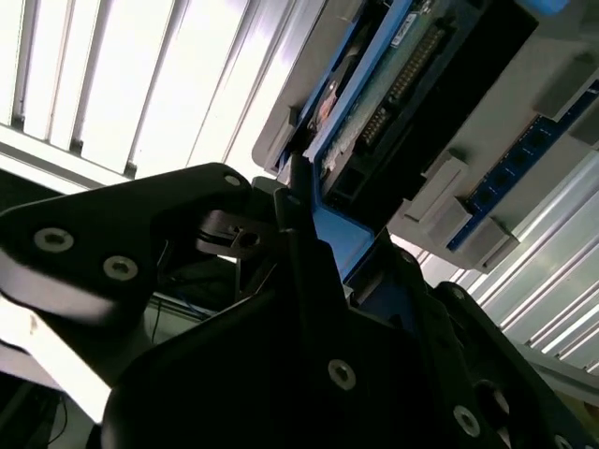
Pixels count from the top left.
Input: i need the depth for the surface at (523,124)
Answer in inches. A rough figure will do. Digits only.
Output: 10
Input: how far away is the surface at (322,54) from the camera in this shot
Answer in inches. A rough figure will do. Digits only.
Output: 9
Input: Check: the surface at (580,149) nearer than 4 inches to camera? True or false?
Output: false
